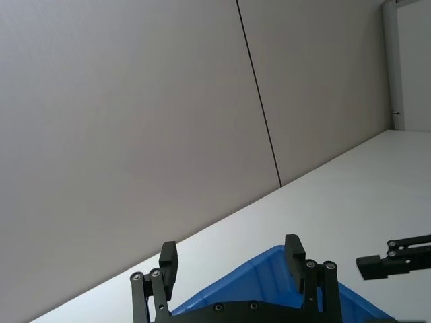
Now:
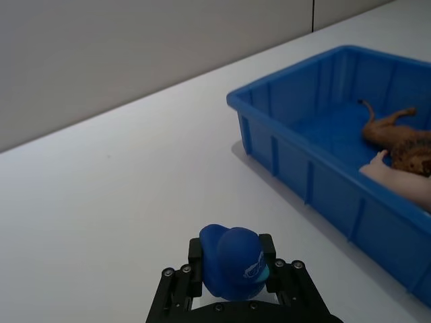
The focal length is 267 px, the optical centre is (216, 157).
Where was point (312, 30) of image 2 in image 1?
[281, 185]
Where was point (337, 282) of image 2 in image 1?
out of view
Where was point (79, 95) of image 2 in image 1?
[61, 285]
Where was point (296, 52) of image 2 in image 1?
[264, 214]
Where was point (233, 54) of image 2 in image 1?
[207, 220]
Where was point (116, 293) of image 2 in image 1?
out of view
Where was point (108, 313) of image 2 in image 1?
out of view
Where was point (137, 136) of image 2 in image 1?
out of view
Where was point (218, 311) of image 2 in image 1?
on the gripper
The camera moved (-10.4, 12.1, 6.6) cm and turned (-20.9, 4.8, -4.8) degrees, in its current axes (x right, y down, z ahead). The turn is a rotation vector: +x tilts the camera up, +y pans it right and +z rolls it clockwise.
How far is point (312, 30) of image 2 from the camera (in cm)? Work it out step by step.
Match in image 1: (281, 185)
Lens distortion: small
Without the rotation = (281, 185) rotated by (20.9, -4.8, 4.8) degrees = (260, 91)
Parallax in y = 91 - 30 = 61 px
Pixels from centre = 91 - 157 = -66 px
Depth = (focal length * move down - pixels from centre * move ahead) / parallax = (267 * 12.1 - (-66) * 6.6) / 61 = (3230.7 - (-435.6)) / 61 = 3666.3 / 61 = 60.1 cm
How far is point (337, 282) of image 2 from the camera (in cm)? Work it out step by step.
Match in image 1: out of view, so can't triangulate
Depth by eye ≈ 18.3 cm
